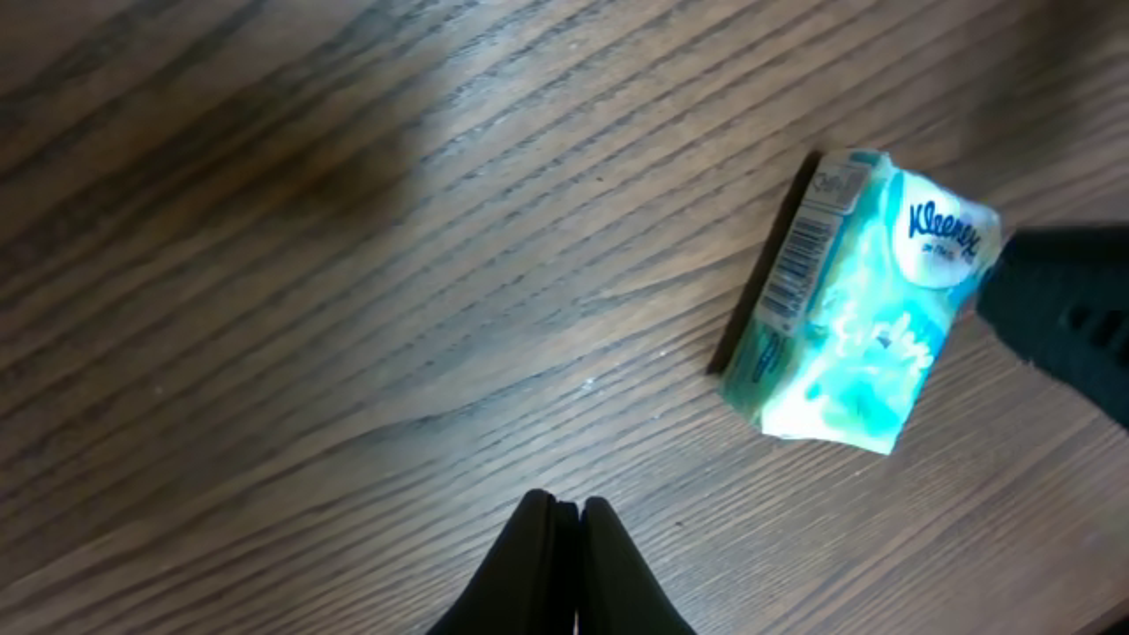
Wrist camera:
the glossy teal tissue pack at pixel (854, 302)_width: 5.6 cm
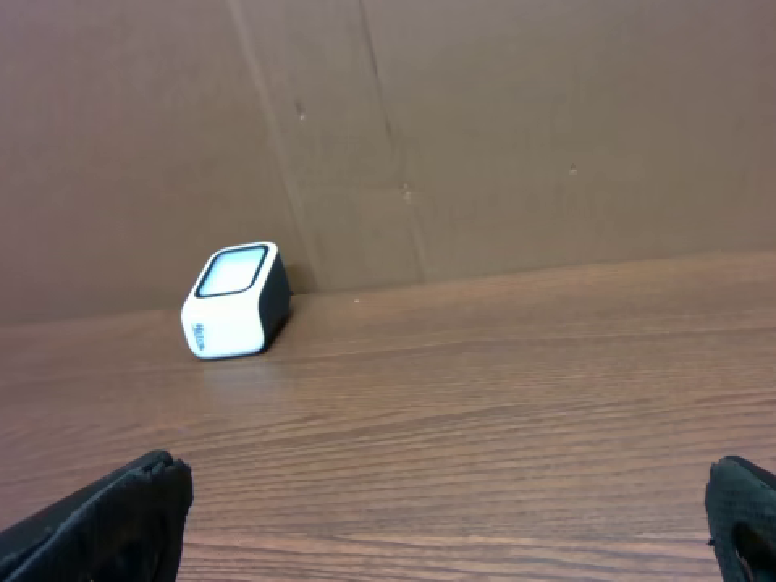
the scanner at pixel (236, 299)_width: 11.9 cm
